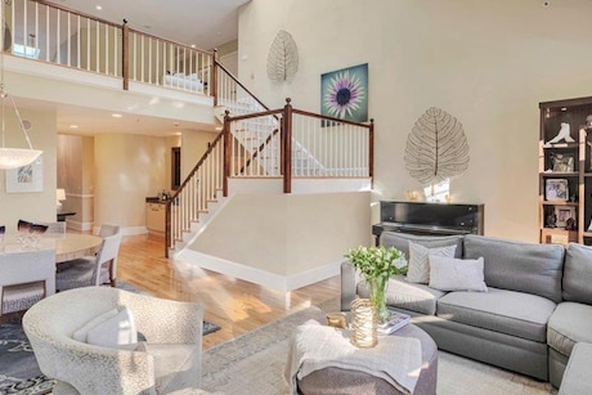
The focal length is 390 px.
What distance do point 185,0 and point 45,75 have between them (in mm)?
3974

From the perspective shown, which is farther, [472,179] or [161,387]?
[472,179]

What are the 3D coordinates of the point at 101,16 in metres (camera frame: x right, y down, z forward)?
(-4.49, -4.19, 8.63)

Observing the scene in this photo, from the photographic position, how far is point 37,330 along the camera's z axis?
6.20ft

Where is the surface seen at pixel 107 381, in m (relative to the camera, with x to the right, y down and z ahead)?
(-0.87, 0.85, 1.80)

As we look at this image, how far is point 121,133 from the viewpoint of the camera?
9.18 metres

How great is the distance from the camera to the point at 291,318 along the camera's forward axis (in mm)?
4125

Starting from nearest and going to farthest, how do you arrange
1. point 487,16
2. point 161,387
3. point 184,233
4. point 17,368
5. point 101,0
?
point 161,387 → point 17,368 → point 487,16 → point 184,233 → point 101,0

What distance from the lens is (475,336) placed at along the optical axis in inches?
123

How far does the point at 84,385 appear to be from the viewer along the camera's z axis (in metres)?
1.80

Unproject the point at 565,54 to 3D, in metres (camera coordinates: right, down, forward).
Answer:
(3.20, -1.70, 4.60)

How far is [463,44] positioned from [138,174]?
7878 millimetres

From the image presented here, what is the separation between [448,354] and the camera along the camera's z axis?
130 inches

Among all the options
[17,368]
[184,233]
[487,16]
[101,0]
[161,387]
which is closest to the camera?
[161,387]

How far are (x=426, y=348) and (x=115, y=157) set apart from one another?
8884 millimetres

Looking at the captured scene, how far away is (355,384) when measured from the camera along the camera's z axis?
2.22 m

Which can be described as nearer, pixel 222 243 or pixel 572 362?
pixel 572 362

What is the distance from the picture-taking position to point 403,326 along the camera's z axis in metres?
2.73

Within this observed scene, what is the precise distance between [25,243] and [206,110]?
411cm

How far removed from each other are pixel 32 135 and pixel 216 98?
3155 mm

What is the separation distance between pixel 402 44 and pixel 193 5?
4.88 m

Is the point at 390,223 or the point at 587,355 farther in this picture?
the point at 390,223

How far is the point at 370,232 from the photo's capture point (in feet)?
21.0
